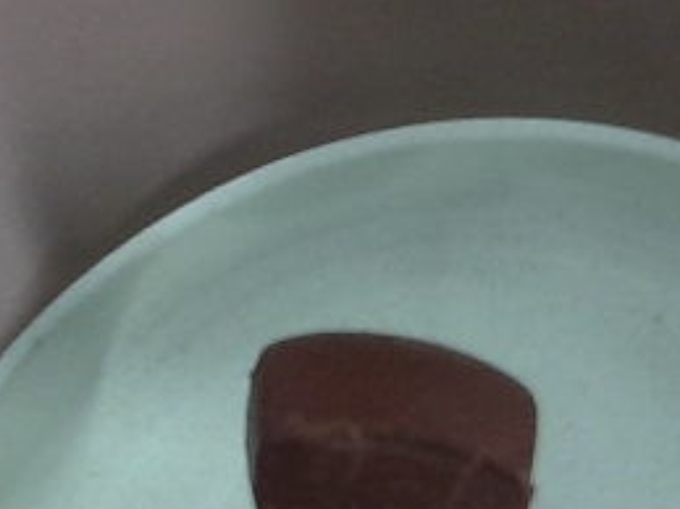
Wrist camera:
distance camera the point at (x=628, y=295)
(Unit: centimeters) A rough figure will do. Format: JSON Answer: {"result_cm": 21}
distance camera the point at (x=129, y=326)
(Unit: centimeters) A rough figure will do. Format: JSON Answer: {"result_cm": 19}
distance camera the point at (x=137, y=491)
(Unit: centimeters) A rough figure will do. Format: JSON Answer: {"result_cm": 21}
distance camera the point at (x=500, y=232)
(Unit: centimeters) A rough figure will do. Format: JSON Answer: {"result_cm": 20}
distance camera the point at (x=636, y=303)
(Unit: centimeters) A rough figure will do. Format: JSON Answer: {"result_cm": 21}
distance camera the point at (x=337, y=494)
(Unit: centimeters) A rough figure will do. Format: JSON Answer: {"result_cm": 14}
